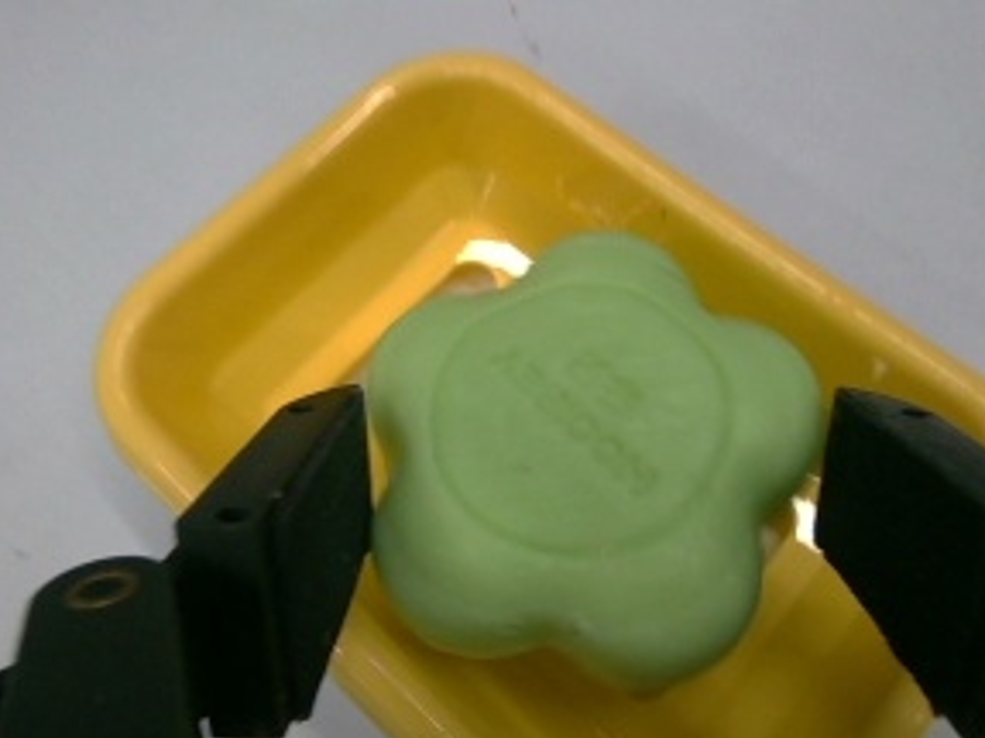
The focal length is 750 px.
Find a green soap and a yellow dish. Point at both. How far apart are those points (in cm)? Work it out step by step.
Green soap: pixel (585, 465), depth ≈ 9.6 cm
Yellow dish: pixel (231, 310), depth ≈ 12.9 cm
Gap in the image plane ≈ 6.4 cm
Depth gap = 12.9 - 9.6 = 3.3 cm
Straight-line distance = sqrt(gap in the image plane^2 + depth gap^2) = sqrt(6.4^2 + 3.3^2) = 7.2 cm
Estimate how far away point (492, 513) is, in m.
0.095
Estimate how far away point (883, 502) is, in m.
0.084
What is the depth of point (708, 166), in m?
0.167
